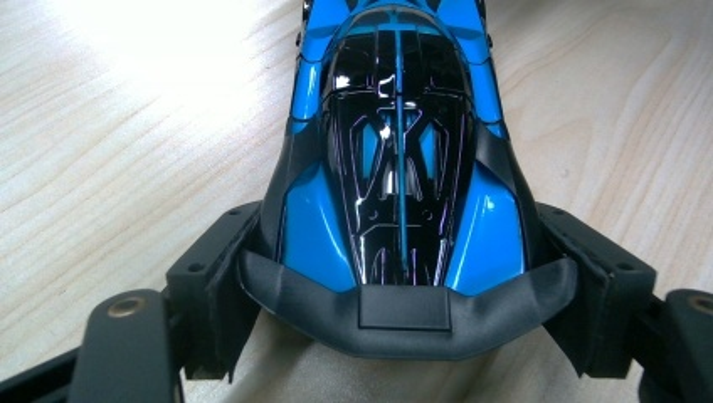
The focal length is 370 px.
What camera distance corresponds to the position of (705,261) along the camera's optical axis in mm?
107

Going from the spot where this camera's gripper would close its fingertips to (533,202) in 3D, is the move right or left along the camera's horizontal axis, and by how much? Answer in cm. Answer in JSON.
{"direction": "right", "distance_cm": 2.8}

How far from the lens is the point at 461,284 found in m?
0.07

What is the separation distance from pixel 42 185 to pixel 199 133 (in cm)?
5.4

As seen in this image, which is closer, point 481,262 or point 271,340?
point 481,262

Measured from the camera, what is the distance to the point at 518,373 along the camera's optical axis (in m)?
0.09

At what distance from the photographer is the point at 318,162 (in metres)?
0.08

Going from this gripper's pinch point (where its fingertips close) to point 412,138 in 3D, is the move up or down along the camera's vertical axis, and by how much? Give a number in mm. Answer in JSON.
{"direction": "up", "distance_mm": 20}

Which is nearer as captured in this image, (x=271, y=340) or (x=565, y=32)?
(x=271, y=340)

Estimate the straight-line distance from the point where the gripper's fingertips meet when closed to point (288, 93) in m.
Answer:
0.07

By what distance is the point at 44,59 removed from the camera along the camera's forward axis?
0.16 m

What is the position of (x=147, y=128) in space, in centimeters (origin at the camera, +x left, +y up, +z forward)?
(7.8, 2.7, 13.6)

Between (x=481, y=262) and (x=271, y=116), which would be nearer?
(x=481, y=262)

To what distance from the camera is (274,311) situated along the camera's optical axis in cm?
6.4

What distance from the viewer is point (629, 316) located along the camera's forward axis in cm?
6.2

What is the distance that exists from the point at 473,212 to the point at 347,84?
0.04 m

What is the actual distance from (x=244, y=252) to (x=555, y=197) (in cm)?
10.0

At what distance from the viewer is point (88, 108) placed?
5.58 inches

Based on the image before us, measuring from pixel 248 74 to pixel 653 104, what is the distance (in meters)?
0.16

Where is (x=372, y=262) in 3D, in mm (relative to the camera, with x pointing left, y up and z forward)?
(-3, -12, 70)

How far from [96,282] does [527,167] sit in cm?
14.1

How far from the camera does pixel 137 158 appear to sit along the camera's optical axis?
12.9 cm

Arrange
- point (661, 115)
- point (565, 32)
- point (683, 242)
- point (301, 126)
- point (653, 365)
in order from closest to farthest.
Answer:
1. point (653, 365)
2. point (301, 126)
3. point (683, 242)
4. point (661, 115)
5. point (565, 32)

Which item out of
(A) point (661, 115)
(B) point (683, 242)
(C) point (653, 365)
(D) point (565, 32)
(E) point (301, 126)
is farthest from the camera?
(D) point (565, 32)

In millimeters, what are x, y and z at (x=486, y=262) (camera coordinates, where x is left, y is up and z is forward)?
(-25, -12, 70)

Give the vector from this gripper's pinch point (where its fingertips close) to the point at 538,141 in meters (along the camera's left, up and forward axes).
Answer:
(-0.056, 0.028, 0.018)
